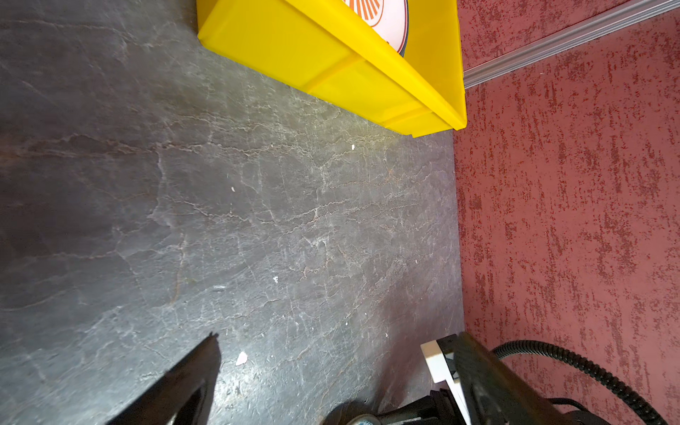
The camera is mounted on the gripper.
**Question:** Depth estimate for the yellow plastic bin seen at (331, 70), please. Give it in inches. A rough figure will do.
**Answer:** approx. 8 inches

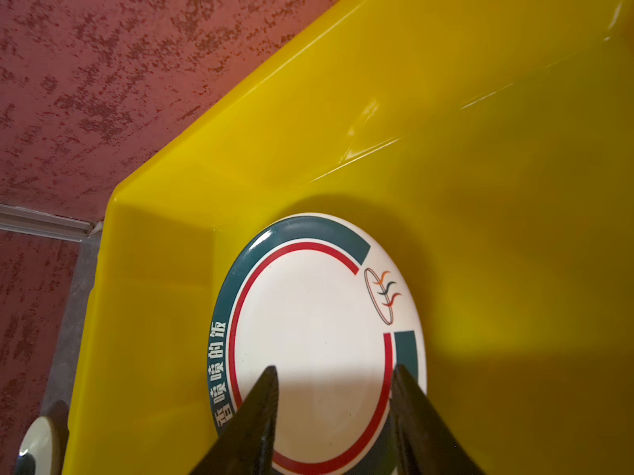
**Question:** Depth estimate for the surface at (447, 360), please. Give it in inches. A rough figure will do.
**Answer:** approx. 6 inches

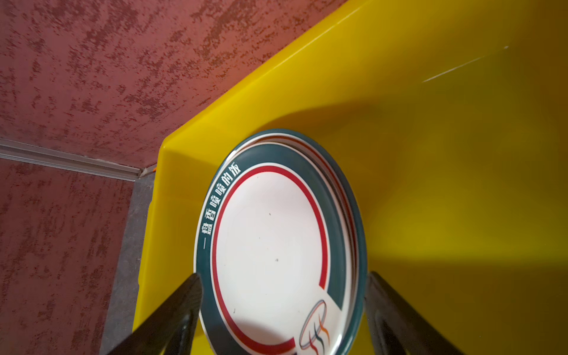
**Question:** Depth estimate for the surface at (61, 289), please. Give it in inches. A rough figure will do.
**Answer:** approx. 20 inches

